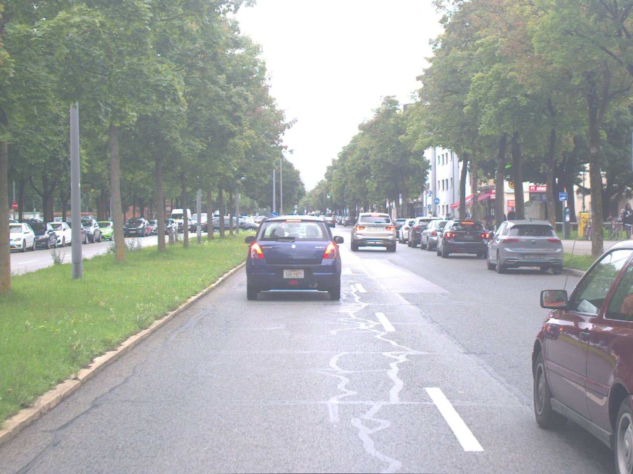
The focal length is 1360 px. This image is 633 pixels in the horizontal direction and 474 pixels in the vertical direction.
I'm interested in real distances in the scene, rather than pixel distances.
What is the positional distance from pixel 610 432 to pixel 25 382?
4632mm

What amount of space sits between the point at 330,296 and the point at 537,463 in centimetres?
1663

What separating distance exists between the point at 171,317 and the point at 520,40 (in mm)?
27287

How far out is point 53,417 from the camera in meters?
9.90

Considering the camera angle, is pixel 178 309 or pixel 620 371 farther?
pixel 178 309

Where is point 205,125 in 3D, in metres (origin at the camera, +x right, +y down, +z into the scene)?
(-3.40, -3.39, 41.59)

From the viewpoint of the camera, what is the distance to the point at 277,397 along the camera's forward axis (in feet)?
36.8

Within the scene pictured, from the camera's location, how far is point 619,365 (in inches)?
299

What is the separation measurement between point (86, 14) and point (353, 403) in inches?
482

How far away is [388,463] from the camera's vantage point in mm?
8191

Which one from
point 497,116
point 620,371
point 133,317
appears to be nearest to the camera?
point 620,371

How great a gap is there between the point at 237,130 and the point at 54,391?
1172 inches

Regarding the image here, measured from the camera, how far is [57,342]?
13396 mm

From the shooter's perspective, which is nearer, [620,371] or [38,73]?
[620,371]

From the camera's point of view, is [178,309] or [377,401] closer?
[377,401]

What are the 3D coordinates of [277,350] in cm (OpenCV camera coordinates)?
(-43, 124, 1492)

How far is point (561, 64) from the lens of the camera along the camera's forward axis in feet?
120

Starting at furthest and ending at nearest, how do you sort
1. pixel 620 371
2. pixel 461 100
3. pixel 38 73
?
pixel 461 100 > pixel 38 73 > pixel 620 371

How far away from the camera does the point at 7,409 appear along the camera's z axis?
364 inches

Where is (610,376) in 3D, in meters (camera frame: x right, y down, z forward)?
(1.62, 0.76, 7.47)

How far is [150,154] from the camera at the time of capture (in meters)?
39.0

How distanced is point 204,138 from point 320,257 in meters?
17.9

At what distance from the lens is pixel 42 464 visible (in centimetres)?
815
